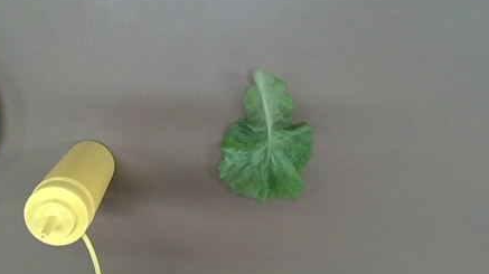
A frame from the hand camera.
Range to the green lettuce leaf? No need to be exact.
about 21 inches
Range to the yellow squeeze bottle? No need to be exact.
about 16 inches
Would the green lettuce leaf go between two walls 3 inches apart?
no
